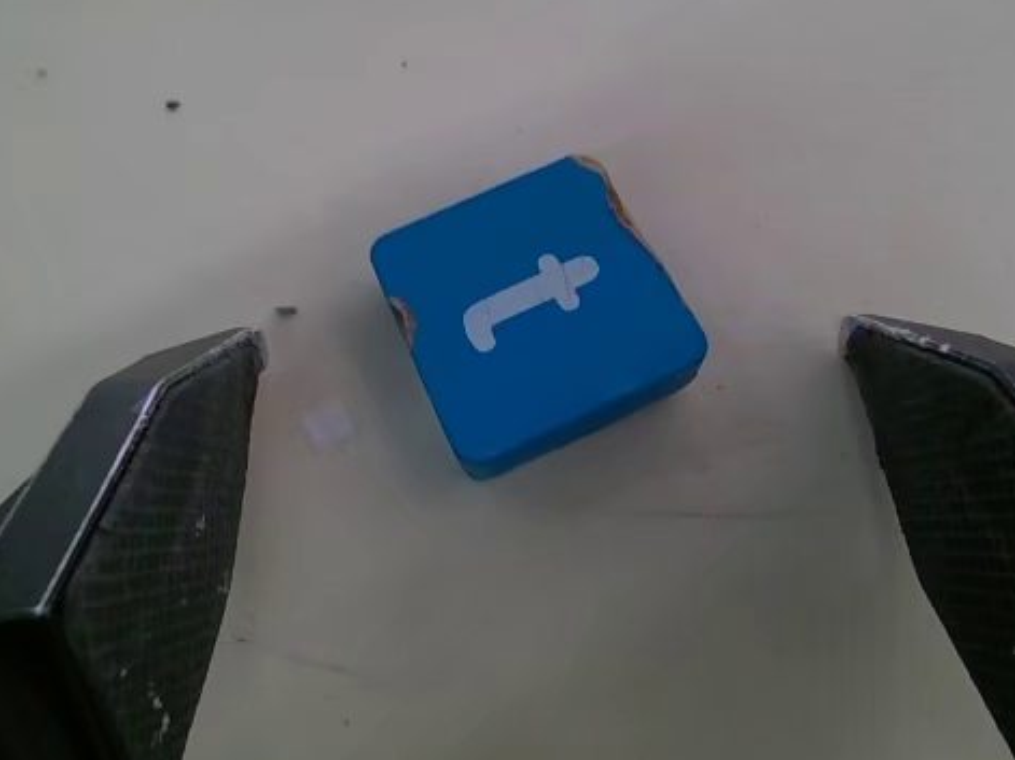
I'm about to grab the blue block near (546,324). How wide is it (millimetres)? 31mm
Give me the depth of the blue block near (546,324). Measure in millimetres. 98mm
